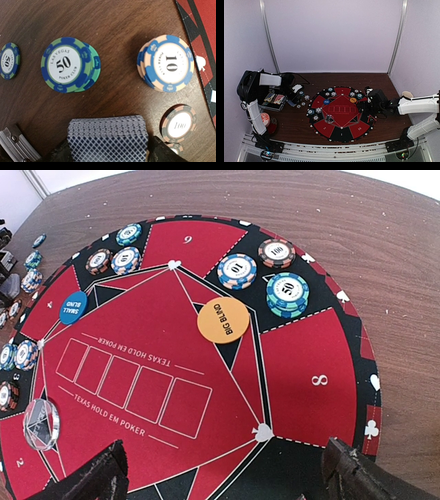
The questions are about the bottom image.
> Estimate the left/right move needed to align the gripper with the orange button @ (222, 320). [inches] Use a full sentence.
The lateral offset of the orange button @ (222, 320) from the gripper fingertips is 0.1 in to the left.
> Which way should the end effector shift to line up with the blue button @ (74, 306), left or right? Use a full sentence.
Compared with the jaws, the blue button @ (74, 306) is off to the left.
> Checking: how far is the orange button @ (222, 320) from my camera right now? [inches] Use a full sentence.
From where the picture was taken, the orange button @ (222, 320) is about 8.5 in away.
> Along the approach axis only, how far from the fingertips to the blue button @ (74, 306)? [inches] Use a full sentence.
For the fingertips to be even with the blue button @ (74, 306), the arm must advance 7.2 in.
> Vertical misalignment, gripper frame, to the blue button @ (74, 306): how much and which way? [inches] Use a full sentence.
In the wrist camera image, the vertical offset of the blue button @ (74, 306) from the gripper's pointing line is 0.6 in up.
